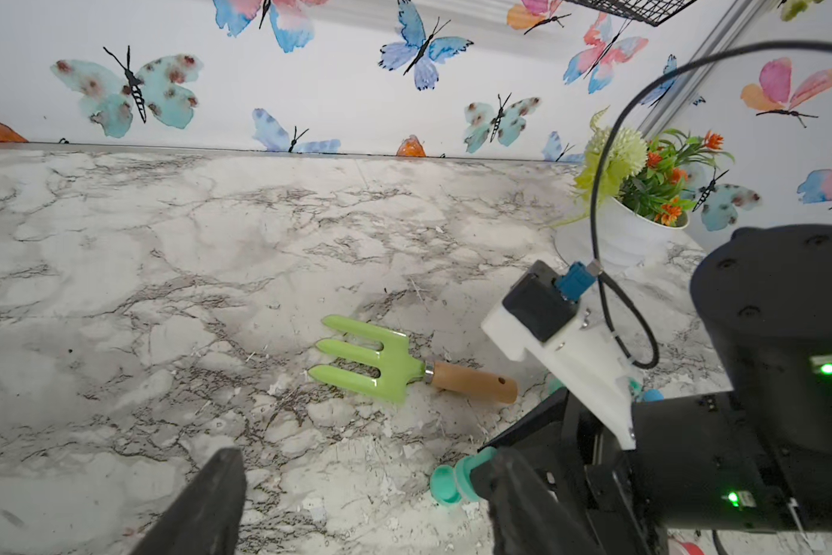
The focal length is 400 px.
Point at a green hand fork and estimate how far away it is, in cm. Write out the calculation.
Position in the image: (401, 369)
Opposite edges: (316, 344), (514, 401)
Apparent span = sqrt((514 - 316)**2 + (401 - 344)**2) = 206 px
Real span ~ 18.7 cm
Distance = focal length * real span / apparent span = 400 * 18.7 / 206 = 36.3 cm
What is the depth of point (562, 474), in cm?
19.5
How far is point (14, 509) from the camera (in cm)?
24.9
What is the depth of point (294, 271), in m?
0.427
